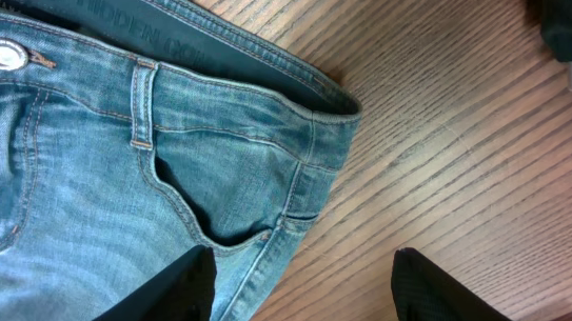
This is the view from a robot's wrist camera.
How far sideways must you move the gripper to be aligned with the pocket at (227, 172) (cm)?
=> 4.5 cm to the left.
If the gripper moves 6.7 cm in the direction it points, is it still short of the jeans at (161, 136), or not? Yes or no?
=> Yes.
What left-right shift would put the TCP in line with the jeans at (161, 136) (cm)?
=> 8.0 cm to the left.
How far in the gripper's pointing direction does the pocket at (227, 172) lie beyond the fingertips (cm)?
=> About 10.3 cm.
